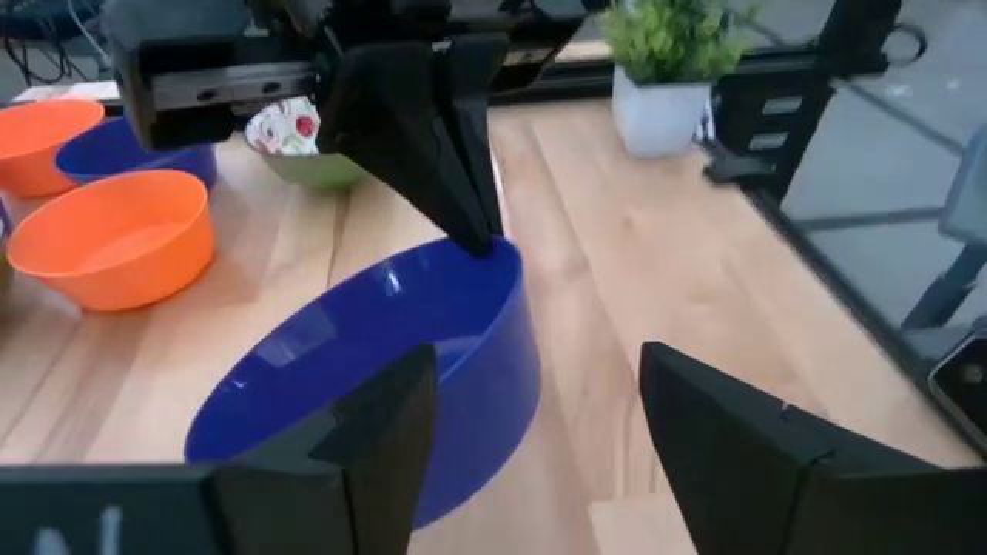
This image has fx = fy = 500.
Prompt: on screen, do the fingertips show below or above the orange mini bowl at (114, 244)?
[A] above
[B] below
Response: B

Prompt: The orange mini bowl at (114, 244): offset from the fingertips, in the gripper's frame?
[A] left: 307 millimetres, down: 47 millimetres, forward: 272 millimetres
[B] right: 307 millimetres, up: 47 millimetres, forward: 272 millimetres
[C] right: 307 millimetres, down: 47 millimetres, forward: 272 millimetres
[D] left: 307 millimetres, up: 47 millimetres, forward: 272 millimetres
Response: A

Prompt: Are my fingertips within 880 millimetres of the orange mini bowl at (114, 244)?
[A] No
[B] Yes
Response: B

